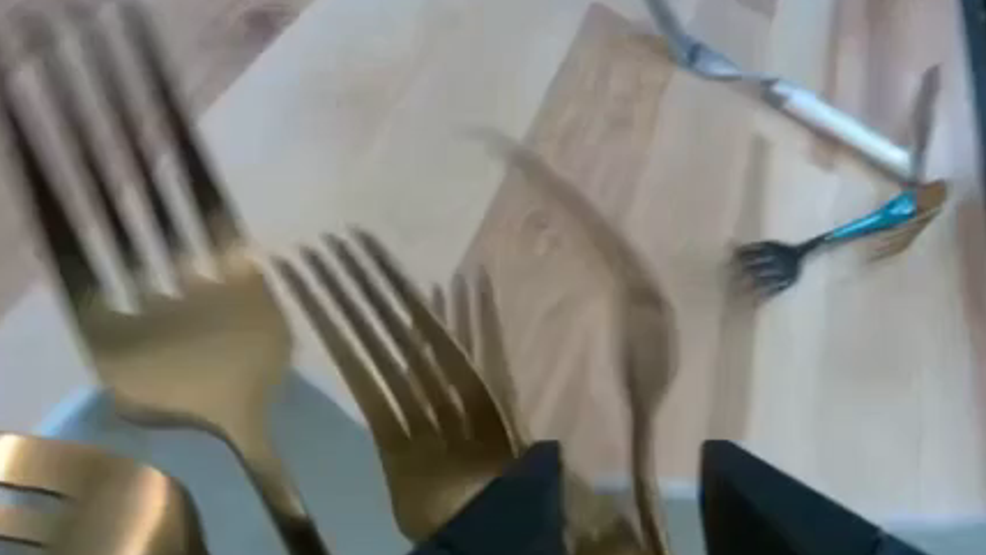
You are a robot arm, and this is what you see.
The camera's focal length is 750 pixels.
How much further along its pointing direction must the tool tip go to reach the level of the blurred gold utensil at (630, 362) in centimeters?
12.2 centimetres.
